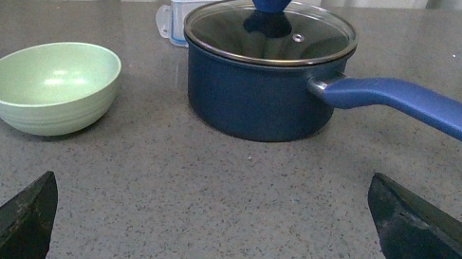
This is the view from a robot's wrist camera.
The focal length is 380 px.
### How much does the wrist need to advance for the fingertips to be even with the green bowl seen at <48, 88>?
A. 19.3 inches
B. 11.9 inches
B

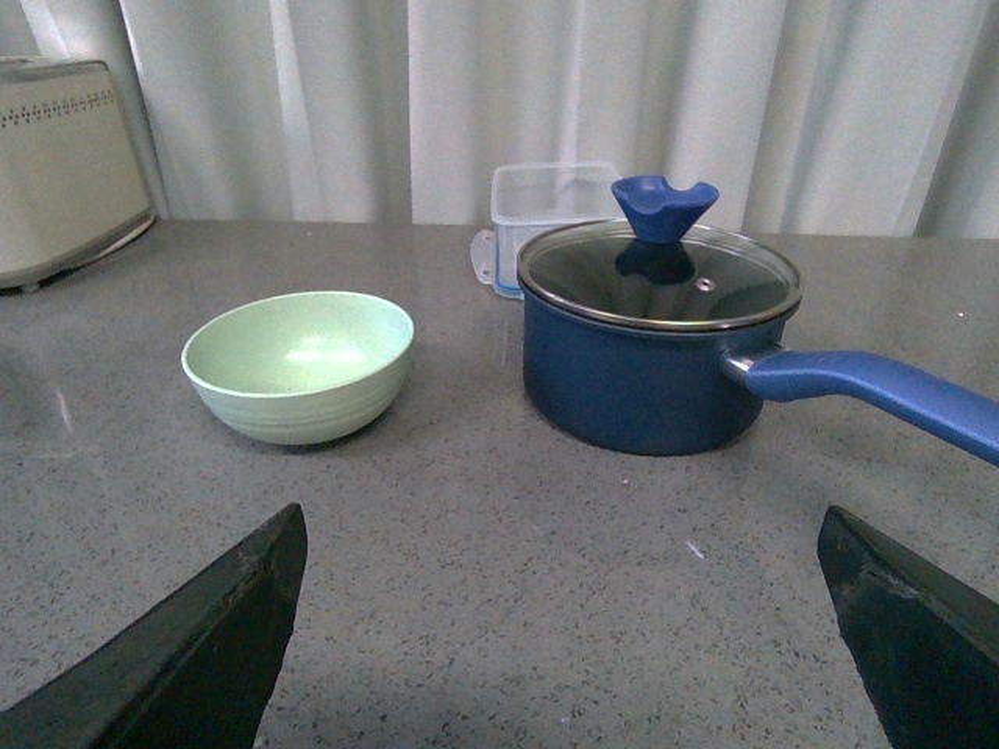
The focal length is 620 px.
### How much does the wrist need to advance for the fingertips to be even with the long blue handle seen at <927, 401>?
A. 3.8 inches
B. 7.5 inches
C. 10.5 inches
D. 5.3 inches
D

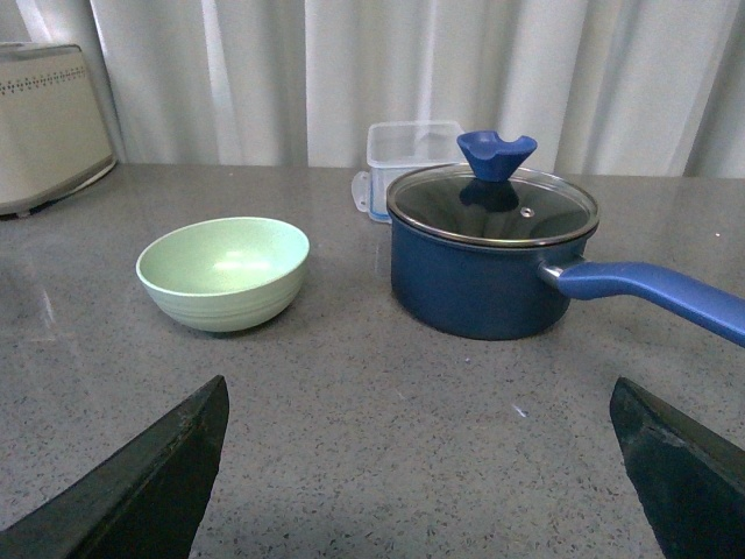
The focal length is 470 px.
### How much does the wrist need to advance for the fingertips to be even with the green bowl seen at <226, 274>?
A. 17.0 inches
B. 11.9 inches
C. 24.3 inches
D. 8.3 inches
B

